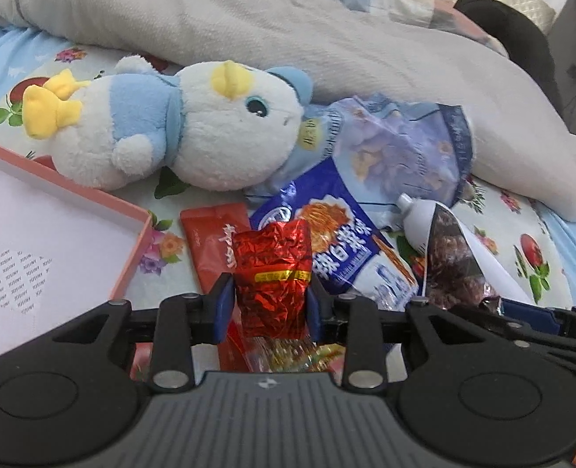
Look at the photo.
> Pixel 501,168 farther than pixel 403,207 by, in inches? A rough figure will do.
5
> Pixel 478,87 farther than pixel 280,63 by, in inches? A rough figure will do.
6
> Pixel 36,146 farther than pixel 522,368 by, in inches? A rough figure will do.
8
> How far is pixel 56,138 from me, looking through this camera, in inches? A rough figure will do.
8
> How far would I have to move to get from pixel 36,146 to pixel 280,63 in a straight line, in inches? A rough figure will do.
12
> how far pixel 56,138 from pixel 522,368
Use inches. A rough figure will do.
12
